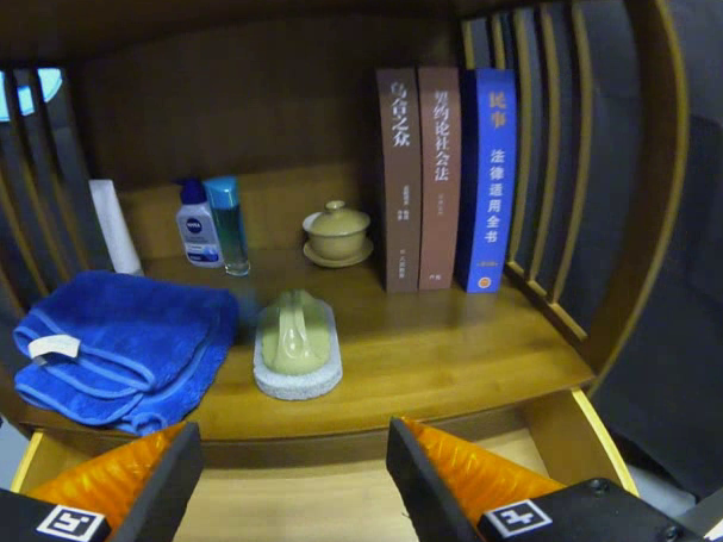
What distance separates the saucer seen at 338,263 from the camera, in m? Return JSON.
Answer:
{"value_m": 0.475}
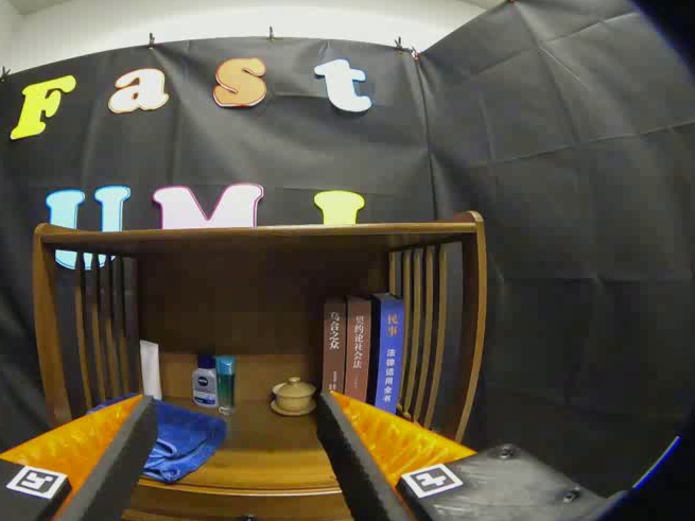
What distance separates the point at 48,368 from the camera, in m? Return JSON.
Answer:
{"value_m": 0.294}
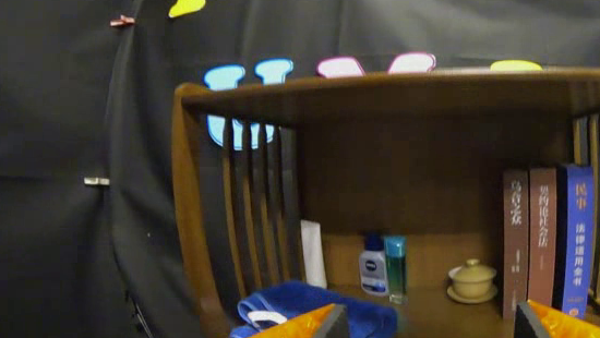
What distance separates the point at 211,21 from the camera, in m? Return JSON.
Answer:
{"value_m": 1.218}
